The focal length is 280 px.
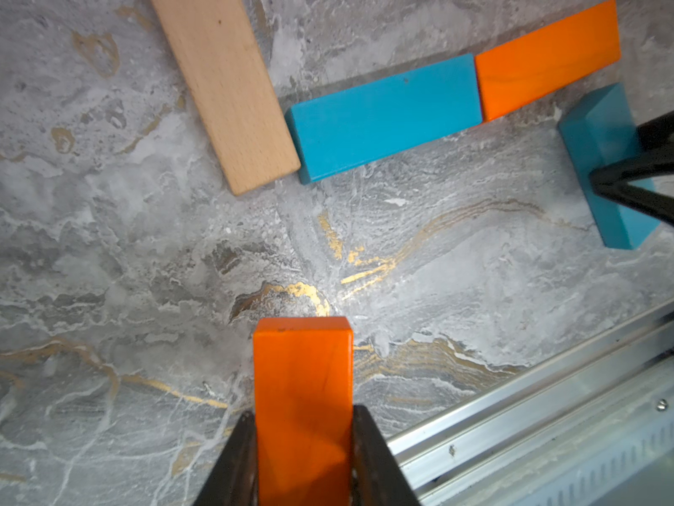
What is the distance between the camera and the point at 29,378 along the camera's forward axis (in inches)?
4.01

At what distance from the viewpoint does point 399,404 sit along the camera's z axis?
176 mm

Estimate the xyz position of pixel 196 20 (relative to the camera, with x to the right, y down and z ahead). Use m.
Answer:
(-0.051, -0.078, 0.097)

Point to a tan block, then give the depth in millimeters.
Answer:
[229, 88], 104 millimeters

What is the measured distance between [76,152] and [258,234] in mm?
76

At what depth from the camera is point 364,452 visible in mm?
73

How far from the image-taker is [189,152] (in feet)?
0.374

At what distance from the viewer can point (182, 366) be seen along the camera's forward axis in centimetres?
12.5

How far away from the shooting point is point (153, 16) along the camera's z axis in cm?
10.3

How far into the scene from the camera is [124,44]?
10.1cm

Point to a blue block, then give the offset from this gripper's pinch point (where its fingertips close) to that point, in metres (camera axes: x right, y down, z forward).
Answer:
[383,116], offset (0.032, -0.110, 0.038)

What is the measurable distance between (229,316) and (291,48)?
0.117m

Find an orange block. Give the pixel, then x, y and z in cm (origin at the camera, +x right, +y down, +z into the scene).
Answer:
(545, 57), at (10.4, -9.2, 15.9)

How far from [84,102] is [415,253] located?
0.536 ft

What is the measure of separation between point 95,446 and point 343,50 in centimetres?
20.5

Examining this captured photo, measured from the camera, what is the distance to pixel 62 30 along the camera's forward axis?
9.3 centimetres

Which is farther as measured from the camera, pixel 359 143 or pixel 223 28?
pixel 359 143

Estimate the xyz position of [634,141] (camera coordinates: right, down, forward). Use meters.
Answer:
(0.171, -0.060, 0.188)
